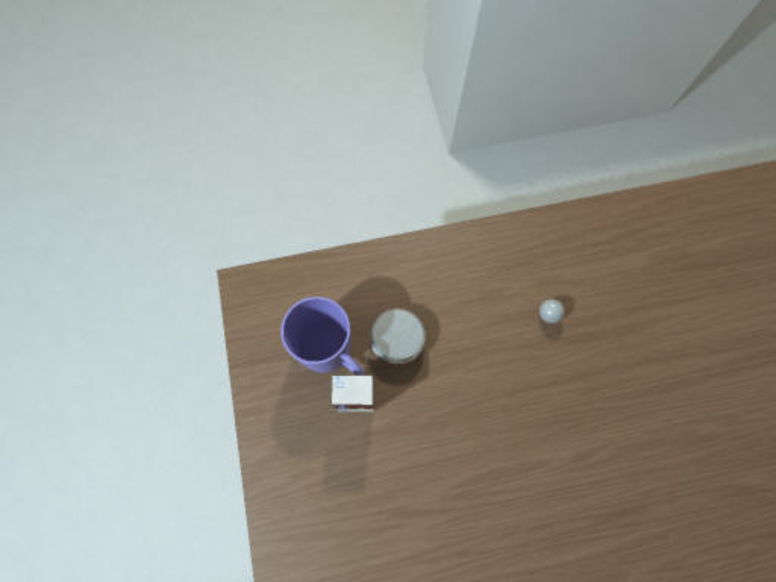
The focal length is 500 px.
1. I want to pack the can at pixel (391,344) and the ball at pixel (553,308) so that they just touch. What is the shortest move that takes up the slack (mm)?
189 mm
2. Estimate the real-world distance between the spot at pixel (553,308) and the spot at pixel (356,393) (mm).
339 mm
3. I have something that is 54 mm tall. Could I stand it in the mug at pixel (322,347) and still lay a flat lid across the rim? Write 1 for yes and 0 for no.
1
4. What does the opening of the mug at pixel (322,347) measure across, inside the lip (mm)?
89 mm
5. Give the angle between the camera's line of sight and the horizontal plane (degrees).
72°
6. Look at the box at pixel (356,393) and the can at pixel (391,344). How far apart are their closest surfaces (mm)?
40 mm
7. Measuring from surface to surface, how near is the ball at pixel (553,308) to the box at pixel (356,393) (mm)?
287 mm
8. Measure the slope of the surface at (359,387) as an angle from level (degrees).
0°
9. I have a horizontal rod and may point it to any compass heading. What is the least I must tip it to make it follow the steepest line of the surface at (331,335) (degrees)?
0°
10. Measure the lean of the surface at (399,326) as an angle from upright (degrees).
90°
